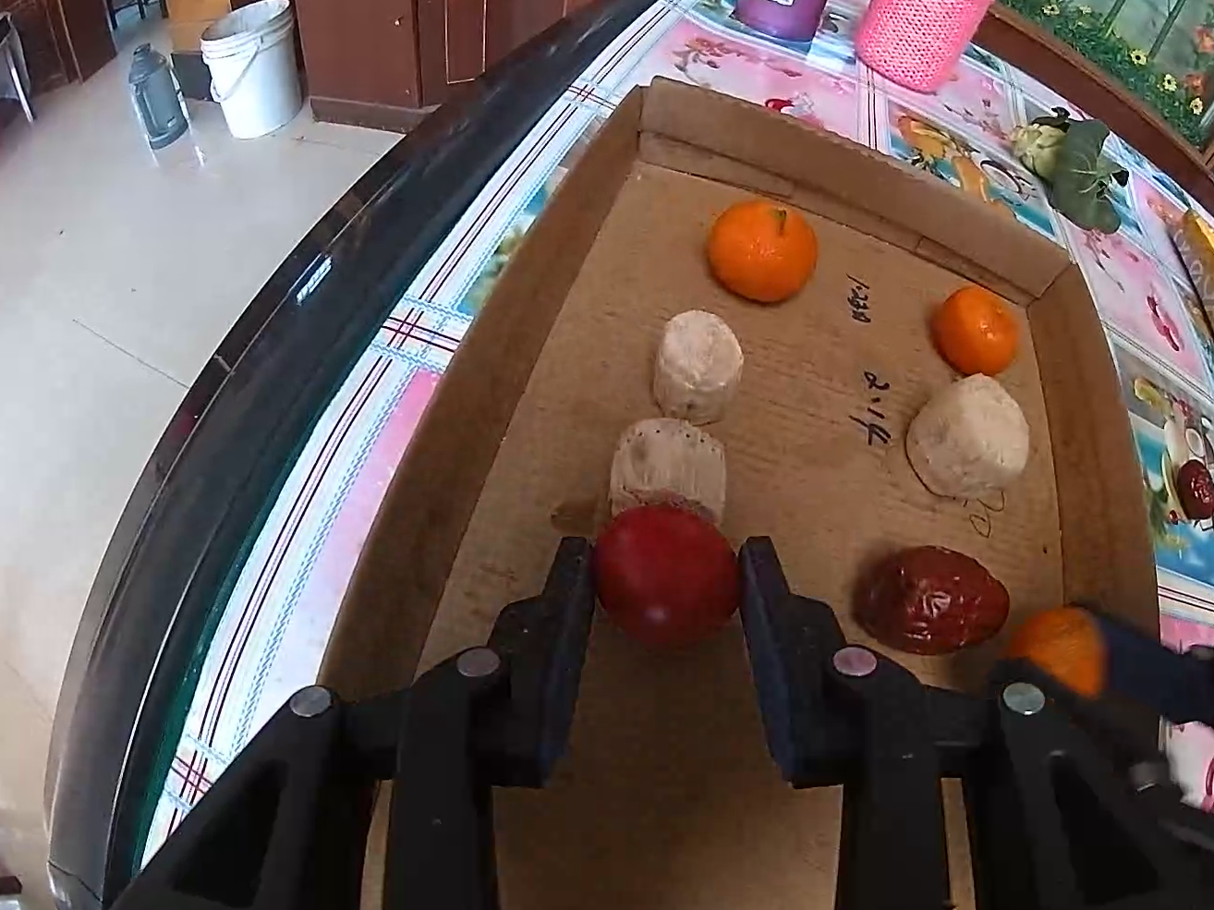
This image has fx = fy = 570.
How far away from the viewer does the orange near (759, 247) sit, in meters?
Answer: 0.169 meters
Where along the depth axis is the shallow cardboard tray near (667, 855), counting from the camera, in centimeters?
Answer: 10.1 centimeters
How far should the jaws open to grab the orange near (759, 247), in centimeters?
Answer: 3.5 centimeters
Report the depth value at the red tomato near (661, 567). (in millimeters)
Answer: 108 millimeters
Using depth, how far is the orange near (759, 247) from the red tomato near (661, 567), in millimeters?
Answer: 105 millimeters
